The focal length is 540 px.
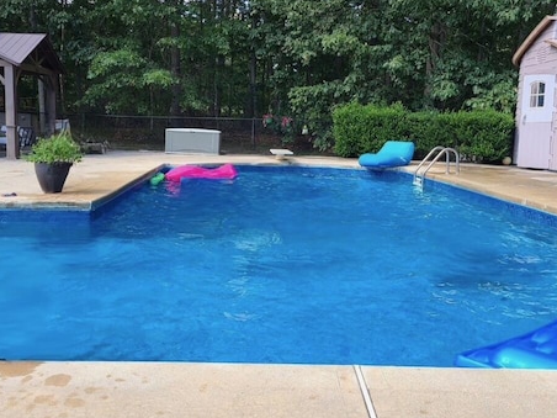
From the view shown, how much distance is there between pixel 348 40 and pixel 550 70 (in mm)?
5461

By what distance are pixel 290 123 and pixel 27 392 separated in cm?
1629

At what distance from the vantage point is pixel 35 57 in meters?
13.1

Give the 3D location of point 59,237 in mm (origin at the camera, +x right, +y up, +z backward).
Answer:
(-2546, -328, -6143)

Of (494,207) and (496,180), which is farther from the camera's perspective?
(496,180)

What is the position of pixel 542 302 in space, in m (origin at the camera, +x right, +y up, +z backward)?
(2.29, -0.81, -4.80)

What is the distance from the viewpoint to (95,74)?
1580 centimetres

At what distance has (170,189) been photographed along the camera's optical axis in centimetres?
1005

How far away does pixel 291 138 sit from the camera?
1796cm

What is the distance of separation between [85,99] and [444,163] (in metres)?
11.2

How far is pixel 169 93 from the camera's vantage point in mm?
20192

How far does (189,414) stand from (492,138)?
1298 centimetres

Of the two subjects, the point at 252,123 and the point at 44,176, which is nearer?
the point at 44,176

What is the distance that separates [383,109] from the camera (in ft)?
48.1

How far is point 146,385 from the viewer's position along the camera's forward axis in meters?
2.09

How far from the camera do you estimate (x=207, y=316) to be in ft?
14.0

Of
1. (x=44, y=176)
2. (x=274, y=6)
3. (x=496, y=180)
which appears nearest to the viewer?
(x=44, y=176)

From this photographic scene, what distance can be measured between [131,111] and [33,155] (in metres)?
13.8

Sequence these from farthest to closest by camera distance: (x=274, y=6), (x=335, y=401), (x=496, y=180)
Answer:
(x=274, y=6), (x=496, y=180), (x=335, y=401)

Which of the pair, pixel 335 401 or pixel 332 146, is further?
pixel 332 146

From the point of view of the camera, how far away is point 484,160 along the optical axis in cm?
1391

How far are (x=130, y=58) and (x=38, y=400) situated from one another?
1517 centimetres

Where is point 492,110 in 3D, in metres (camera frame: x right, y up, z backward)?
(5.32, 2.47, -13.60)
